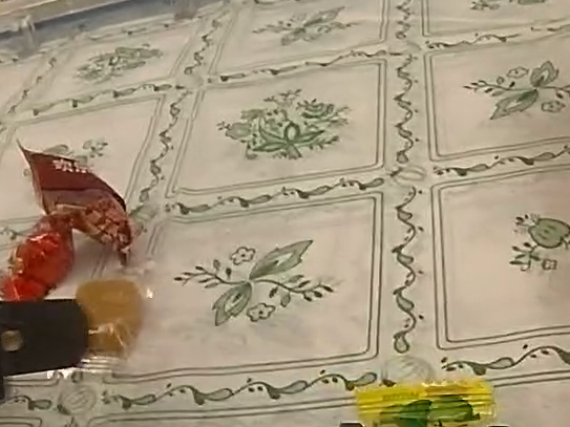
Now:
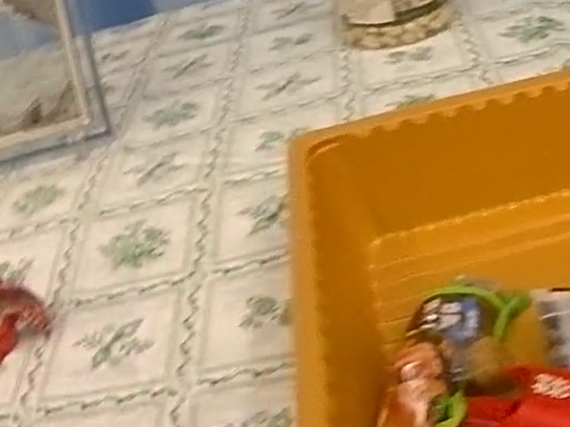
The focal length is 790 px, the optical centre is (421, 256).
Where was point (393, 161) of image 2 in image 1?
out of view
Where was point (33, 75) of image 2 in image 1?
out of view
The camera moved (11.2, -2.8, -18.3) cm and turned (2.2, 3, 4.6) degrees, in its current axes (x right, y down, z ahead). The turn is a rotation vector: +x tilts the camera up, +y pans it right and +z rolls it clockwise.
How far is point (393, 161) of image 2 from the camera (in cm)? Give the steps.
In image 1: out of view, so can't triangulate
Estimated depth ≈ 43.1 cm
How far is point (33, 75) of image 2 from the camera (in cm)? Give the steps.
In image 1: out of view, so can't triangulate
Estimated depth ≈ 57.2 cm
